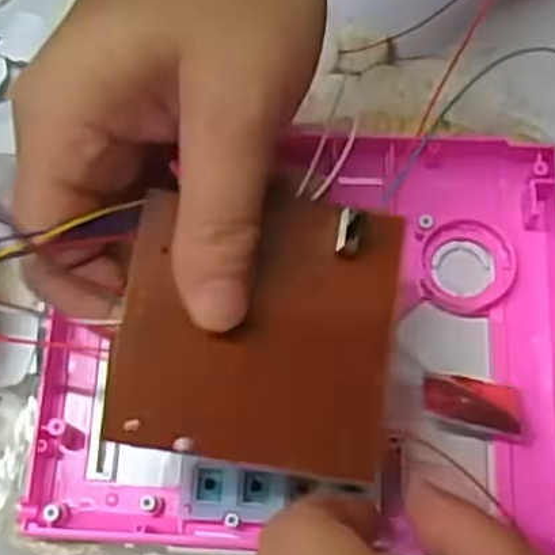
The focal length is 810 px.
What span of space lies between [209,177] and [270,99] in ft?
0.076

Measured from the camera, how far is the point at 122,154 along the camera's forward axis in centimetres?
19.7

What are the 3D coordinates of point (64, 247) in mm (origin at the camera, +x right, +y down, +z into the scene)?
(-53, -7, 200)

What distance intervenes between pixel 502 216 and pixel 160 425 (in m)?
0.137

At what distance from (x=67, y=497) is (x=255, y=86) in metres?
0.142

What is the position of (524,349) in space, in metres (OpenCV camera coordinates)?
(0.079, 0.023, 0.263)

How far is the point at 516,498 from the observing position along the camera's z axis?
0.800 feet

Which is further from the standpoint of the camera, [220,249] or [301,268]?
[301,268]

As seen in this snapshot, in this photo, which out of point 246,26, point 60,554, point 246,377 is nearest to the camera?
point 246,26

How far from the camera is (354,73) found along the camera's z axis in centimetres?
33.0

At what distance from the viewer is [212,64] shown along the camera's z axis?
184mm

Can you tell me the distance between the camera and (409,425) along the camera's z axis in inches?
10.21

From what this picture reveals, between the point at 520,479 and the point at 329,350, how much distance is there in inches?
3.06

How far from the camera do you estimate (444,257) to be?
0.276m

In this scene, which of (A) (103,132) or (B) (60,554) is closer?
(A) (103,132)

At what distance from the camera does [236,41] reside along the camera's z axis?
0.183 meters

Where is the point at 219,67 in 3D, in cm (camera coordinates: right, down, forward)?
(-1.3, -4.8, 18.4)

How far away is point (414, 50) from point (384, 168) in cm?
8.0

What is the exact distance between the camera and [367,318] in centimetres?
22.0

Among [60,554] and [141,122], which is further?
[60,554]

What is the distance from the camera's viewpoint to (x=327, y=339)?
218 mm

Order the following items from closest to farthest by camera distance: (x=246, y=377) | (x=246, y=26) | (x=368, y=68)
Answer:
(x=246, y=26), (x=246, y=377), (x=368, y=68)

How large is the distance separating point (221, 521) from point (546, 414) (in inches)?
4.13
